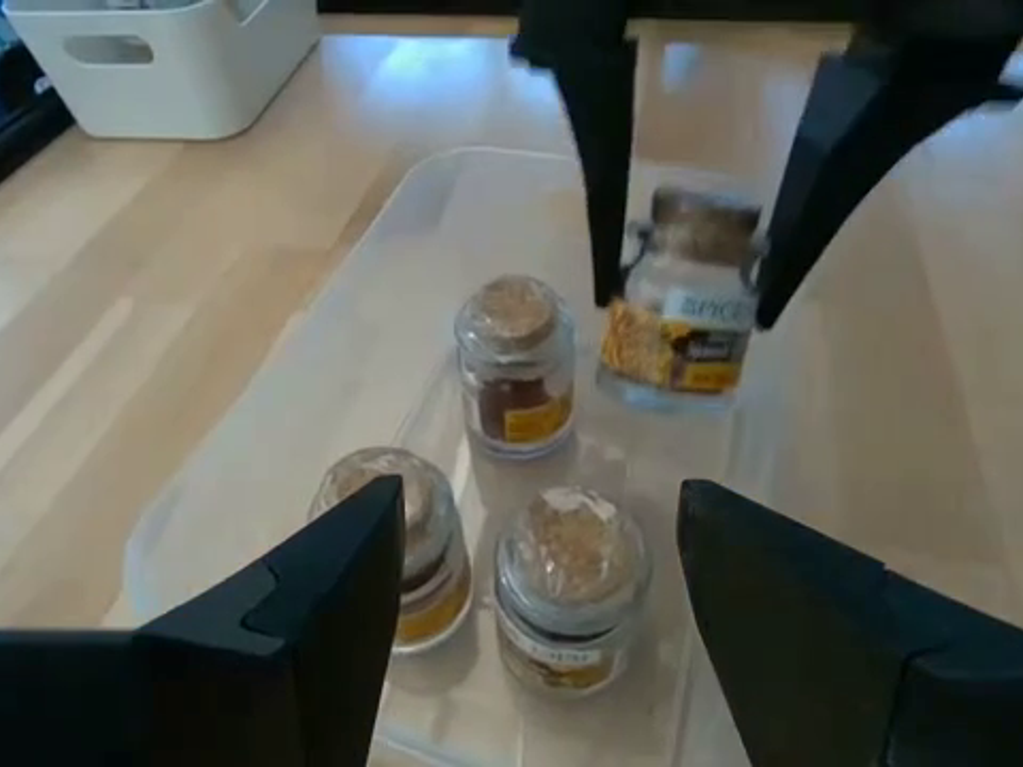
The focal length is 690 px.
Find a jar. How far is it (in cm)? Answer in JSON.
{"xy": [514, 329], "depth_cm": 21.8}
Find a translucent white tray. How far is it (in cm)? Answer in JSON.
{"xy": [482, 216], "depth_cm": 36.6}
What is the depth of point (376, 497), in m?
0.096
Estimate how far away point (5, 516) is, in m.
0.261
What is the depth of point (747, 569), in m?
0.083
